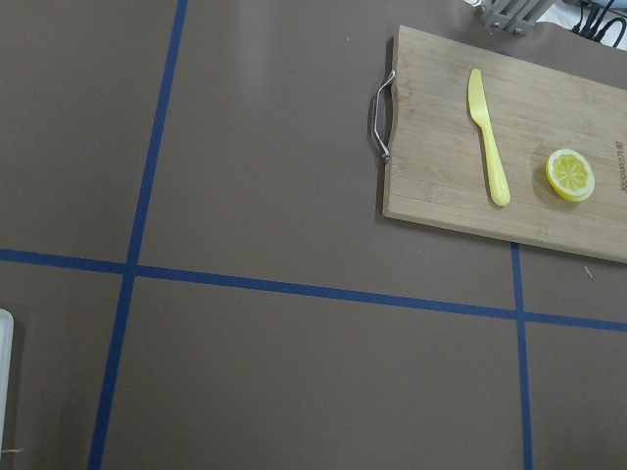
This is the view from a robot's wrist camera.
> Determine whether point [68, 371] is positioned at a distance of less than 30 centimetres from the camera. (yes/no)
No.
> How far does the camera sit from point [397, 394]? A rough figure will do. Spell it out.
Forty-four centimetres.
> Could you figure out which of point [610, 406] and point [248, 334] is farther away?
Point [610, 406].
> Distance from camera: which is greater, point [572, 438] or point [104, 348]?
Point [572, 438].
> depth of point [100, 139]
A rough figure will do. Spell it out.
Forty-three centimetres.
